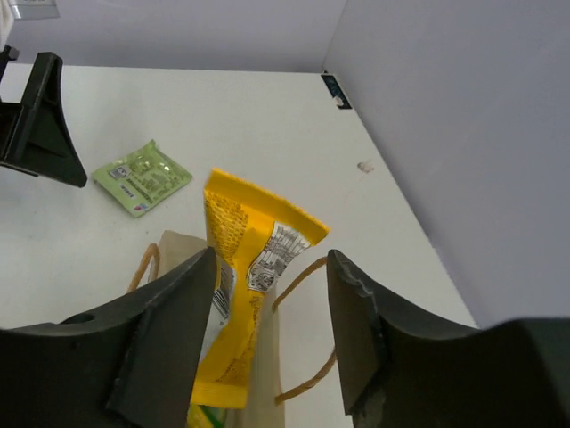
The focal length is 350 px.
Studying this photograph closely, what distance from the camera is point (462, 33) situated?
1.604ft

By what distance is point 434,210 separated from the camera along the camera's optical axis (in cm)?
58.7

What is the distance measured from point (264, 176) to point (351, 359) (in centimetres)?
48.0

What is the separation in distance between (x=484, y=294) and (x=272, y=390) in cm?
42.1

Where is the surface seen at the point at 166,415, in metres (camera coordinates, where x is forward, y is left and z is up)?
(0.092, 0.031, -0.052)

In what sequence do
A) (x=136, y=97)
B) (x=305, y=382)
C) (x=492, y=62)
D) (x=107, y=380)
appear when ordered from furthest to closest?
(x=136, y=97) → (x=492, y=62) → (x=305, y=382) → (x=107, y=380)

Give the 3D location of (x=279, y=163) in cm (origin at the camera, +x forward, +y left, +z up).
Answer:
(58.9, 1.0, 9.4)

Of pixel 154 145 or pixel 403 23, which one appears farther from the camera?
pixel 403 23

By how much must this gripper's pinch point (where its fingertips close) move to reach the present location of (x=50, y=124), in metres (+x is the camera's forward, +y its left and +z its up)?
(0.158, 0.203, 0.101)

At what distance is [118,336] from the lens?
64 mm

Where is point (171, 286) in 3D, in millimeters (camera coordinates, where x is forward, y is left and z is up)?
(99, 33, -19)

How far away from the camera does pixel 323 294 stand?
47.9 cm

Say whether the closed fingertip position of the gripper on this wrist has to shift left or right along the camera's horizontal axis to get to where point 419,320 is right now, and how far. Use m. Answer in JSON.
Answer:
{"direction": "right", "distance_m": 0.036}

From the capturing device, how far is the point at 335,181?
1.978 feet

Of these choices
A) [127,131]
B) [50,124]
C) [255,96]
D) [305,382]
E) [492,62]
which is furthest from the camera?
[255,96]

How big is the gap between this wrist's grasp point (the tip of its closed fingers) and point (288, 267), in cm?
33.9

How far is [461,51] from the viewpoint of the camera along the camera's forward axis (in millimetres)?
495

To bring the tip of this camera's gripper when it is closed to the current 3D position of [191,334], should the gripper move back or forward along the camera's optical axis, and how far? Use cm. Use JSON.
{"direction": "back", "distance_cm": 3.5}

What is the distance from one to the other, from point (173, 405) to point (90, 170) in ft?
1.550

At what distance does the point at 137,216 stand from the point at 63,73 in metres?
0.311

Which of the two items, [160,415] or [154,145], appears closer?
[160,415]

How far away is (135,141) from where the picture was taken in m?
0.535

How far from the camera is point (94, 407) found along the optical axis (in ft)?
0.202

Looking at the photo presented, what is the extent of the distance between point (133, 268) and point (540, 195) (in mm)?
510

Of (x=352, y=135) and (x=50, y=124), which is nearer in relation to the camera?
(x=50, y=124)

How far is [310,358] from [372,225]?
0.804 ft

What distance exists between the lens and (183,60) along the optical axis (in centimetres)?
68.1
